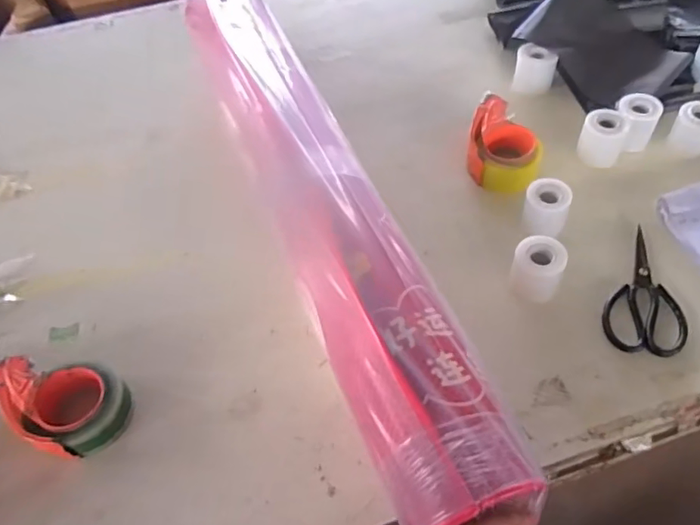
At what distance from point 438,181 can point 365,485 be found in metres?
0.495

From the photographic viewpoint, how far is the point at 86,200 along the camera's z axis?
94.9cm

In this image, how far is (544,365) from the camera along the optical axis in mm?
661

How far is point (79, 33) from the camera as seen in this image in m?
1.250

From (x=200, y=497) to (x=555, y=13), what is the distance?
0.974m

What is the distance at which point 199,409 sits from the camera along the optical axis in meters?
0.695

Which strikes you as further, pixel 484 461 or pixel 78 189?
pixel 78 189

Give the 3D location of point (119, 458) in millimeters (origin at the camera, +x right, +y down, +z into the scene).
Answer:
(-278, 242, 660)

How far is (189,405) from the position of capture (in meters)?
0.700

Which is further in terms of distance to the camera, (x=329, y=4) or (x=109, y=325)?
(x=329, y=4)

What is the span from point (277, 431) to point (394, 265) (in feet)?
0.844

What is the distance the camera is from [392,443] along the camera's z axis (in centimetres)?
50.4

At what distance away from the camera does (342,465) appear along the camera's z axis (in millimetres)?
622

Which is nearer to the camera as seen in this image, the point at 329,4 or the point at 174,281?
the point at 174,281

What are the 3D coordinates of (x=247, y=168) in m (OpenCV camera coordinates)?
(-0.150, -0.136, 0.852)

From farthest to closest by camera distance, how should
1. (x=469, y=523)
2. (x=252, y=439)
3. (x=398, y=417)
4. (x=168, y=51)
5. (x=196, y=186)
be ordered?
1. (x=168, y=51)
2. (x=196, y=186)
3. (x=252, y=439)
4. (x=398, y=417)
5. (x=469, y=523)

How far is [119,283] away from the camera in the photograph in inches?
33.46

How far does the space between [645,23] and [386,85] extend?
50.0 centimetres

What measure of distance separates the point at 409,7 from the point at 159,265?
760 mm

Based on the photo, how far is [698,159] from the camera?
0.860 metres

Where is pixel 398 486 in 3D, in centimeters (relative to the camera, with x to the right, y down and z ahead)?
(4.7, 21.6, 49.2)

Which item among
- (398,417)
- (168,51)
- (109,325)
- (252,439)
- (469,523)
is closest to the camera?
(469,523)

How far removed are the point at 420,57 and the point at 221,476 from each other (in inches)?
34.69
